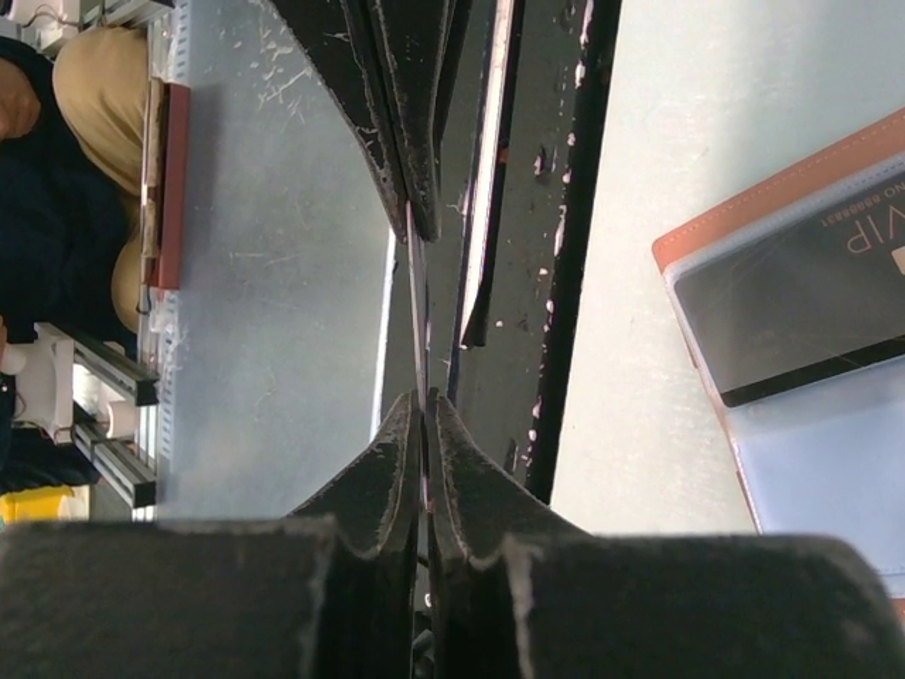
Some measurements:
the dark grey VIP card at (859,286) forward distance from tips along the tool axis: 0.058 meters
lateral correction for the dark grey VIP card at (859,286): right
